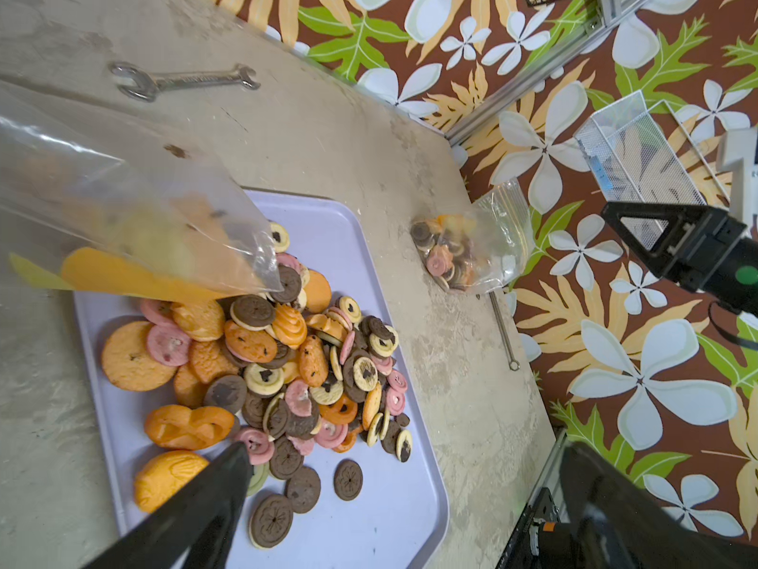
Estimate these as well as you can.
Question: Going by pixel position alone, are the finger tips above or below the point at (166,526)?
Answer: The finger tips appear above the point at (166,526) in the frame.

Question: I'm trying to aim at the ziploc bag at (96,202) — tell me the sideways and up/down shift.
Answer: It needs 5.5 in left and 2.1 in up.

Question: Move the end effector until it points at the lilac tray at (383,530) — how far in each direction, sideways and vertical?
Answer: 0.9 in left and 9.9 in down to line up with the lilac tray at (383,530).

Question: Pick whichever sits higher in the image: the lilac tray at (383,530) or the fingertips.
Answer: In the image, the fingertips appear higher than the lilac tray at (383,530).

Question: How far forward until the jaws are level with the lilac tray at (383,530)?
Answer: 4.3 in forward.

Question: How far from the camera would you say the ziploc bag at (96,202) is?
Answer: Approximately 5.6 in.

